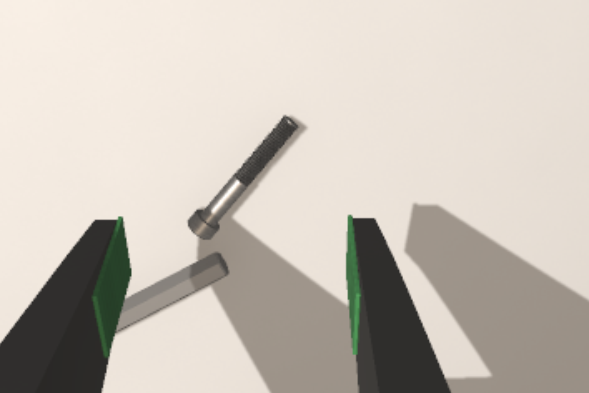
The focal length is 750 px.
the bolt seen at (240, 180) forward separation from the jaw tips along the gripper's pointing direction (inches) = 0.9
